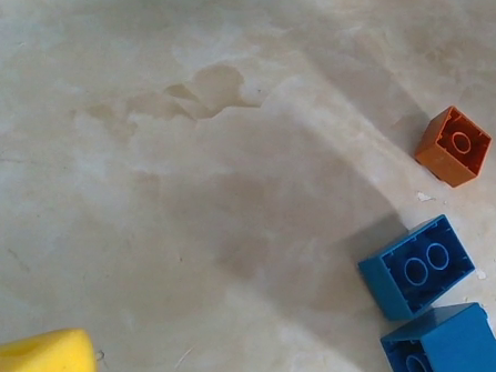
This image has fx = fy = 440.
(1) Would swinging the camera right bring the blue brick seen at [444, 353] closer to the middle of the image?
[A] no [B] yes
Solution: [B] yes
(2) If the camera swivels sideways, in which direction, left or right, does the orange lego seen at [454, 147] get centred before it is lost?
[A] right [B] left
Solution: [A] right
